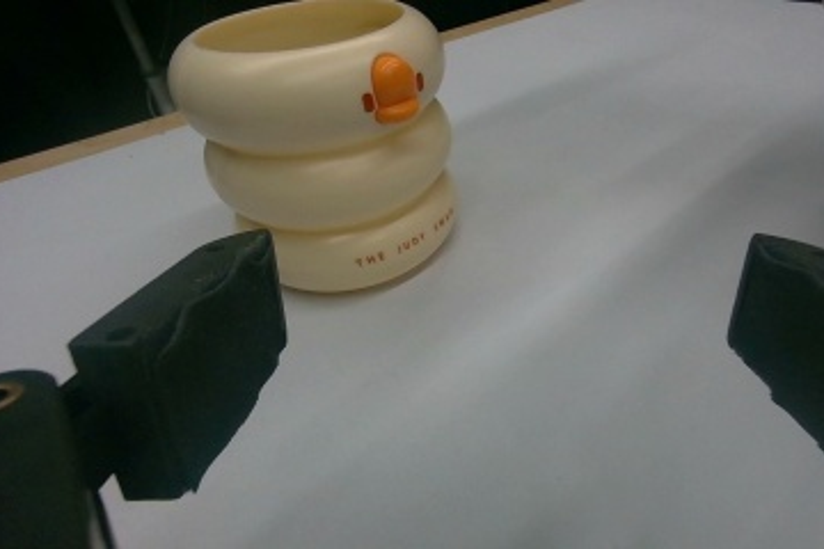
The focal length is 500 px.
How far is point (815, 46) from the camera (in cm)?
47.9
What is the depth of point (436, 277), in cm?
22.3
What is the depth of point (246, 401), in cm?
7.9
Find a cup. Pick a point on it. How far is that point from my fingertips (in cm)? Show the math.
Where the fingertips would meet: pixel (516, 303), depth ≈ 11.2 cm
Cup: pixel (319, 149), depth ≈ 17.2 cm
Forward = object depth − fingertip depth = 17.2 − 11.2 = 6.0 cm
Right of the fingertips ≈ -6.3 cm
Down from the fingertips ≈ -5.0 cm
Total distance = √(forward² + right² + down²) = √(6.0² + (-6.3)² + (-5.0)²) = 10.0 cm
